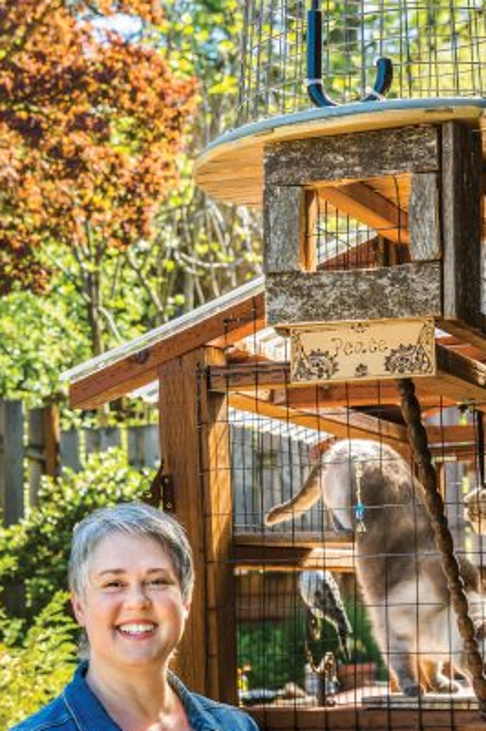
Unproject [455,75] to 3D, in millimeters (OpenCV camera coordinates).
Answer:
(513, -696, 3779)

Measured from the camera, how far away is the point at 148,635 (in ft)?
9.37

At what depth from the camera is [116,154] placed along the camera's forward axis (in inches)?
495

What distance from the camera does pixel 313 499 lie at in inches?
236

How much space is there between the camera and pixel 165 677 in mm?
2972

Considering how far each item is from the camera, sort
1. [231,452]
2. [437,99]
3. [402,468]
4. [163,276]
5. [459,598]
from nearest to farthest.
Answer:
[437,99] → [459,598] → [231,452] → [402,468] → [163,276]

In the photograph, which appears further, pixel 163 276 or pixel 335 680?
pixel 163 276

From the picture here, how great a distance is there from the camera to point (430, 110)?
3.17 metres

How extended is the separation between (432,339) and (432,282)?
0.13 m

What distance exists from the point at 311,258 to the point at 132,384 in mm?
1740

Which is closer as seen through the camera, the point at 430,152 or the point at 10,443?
the point at 430,152

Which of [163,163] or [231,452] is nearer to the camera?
[231,452]

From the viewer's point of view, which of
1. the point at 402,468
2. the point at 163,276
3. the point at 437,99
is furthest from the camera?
the point at 163,276

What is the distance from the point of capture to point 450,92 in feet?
12.7

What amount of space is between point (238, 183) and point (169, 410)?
141 cm

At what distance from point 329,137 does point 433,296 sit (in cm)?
41

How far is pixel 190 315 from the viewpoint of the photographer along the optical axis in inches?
199

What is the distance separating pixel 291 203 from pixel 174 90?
9.71 m

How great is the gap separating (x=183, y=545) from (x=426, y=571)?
280 centimetres

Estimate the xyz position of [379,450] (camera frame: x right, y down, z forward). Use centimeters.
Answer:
(52, 33, 594)

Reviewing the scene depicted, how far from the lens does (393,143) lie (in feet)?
10.8

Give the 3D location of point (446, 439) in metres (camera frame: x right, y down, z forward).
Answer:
(0.88, 0.32, 6.69)

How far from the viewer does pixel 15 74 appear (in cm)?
1224
